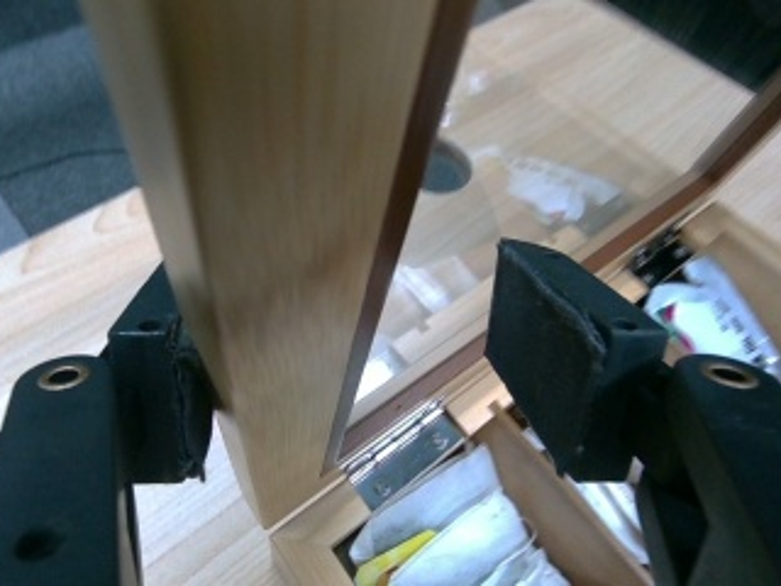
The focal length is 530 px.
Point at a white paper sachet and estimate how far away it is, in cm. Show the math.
Position in the image: (423, 509)
Endpoints: (352, 555), (491, 465)
Size in the image = sqrt((491 - 352)^2 + (555 - 465)^2) = 166 px
True size ≈ 5.5 cm
Depth = focal length * true size / size in the image = 530 * 5.5 / 166 = 17.6 cm
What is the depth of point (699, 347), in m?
0.205
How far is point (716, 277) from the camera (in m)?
0.224
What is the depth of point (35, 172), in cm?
116.3
